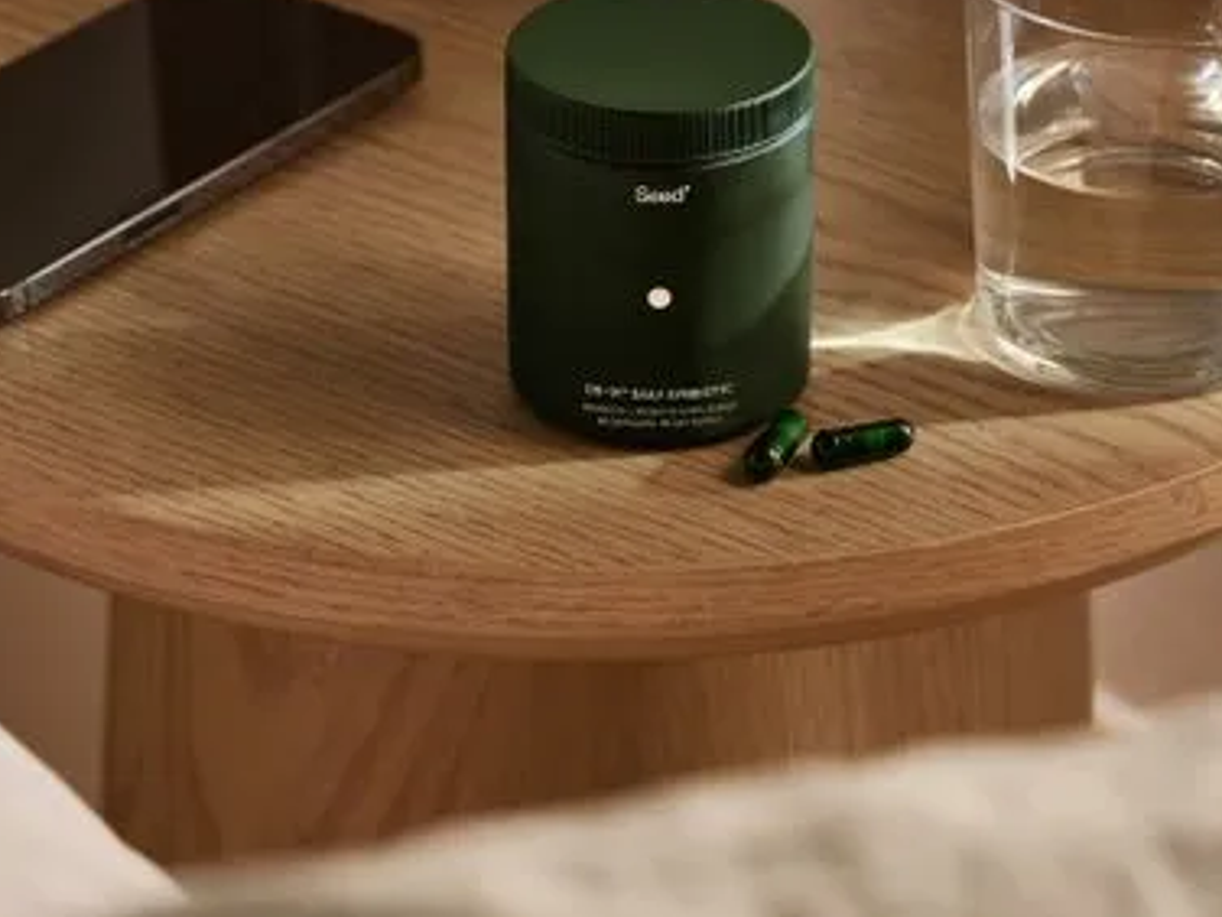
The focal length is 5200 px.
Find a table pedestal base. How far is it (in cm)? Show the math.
Pixel: (515, 723)
Opposite edges: (105, 752), (1090, 674)
Size in the image = sqrt((1090 - 105)^2 + (752 - 674)^2) = 988 px
Actual size: about 23.3 cm
Depth = focal length * actual size / size in the image = 5200 * 23.3 / 988 = 122.6 cm
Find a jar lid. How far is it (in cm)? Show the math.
Pixel: (661, 73)
Opposite edges: (505, 73), (814, 69)
Size in the image = sqrt((814 - 505)^2 + (73 - 69)^2) = 309 px
Actual size: about 6.1 cm
Depth = focal length * actual size / size in the image = 5200 * 6.1 / 309 = 102.7 cm
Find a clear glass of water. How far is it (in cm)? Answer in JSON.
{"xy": [1148, 125], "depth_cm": 109.1}
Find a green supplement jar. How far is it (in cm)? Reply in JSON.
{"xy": [661, 209], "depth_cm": 101.5}
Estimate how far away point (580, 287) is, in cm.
102.7
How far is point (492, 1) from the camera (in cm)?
121.8
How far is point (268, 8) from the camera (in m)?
1.196
